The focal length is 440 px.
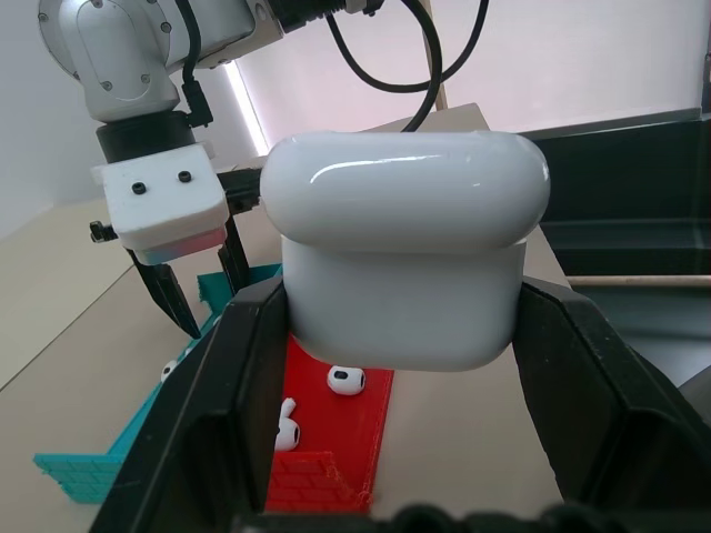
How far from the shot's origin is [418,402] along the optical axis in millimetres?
210

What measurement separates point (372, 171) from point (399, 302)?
2.8 cm

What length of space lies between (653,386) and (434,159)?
0.047 m

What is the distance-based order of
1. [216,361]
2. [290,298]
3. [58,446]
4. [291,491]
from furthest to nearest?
[58,446], [291,491], [290,298], [216,361]

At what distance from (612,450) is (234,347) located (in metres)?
0.057

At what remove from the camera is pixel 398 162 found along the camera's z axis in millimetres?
74

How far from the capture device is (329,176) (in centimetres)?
7.5

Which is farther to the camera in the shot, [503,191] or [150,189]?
[150,189]

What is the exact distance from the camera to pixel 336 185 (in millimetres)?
75

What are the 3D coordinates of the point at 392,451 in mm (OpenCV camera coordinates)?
(16, 80, 190)

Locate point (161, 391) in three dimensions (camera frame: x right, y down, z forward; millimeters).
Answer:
(-28, 18, 63)

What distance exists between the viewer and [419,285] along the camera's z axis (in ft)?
0.284

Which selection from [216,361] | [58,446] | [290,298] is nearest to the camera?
[216,361]

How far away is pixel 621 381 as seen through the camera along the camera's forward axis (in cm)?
6.1

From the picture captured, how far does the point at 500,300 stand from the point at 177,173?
0.165 meters

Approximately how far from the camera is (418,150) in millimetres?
74

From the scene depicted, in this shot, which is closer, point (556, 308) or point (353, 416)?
point (556, 308)

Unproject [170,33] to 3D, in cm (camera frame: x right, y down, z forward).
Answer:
(-9.8, -12.5, 23.0)

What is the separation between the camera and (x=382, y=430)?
202 millimetres

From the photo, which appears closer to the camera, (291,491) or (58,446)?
(291,491)

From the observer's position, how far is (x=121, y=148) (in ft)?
0.740

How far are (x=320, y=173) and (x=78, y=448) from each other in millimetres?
263

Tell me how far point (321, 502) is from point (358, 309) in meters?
0.116
